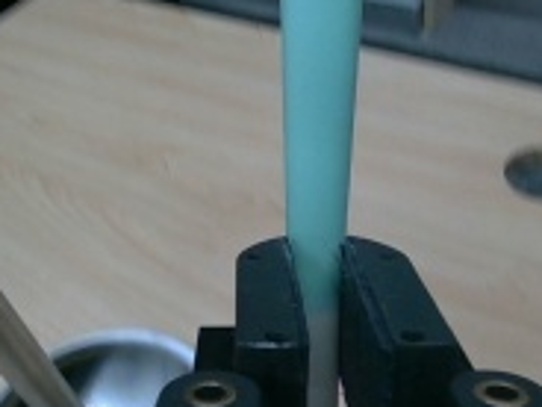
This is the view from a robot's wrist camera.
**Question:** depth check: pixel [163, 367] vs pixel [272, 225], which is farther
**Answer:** In terms of distance to the camera, between pixel [163, 367] and pixel [272, 225] the larger belongs to pixel [272, 225].

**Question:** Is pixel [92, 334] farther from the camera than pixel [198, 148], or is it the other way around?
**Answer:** As for pixel [92, 334] and pixel [198, 148], the farther away is pixel [198, 148].

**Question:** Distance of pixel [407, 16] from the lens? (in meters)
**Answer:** The camera is separated from pixel [407, 16] by 1.581 m.

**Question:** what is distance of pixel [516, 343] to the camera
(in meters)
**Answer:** The depth of pixel [516, 343] is 0.333 m.

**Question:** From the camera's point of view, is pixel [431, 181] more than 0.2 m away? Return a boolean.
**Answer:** True

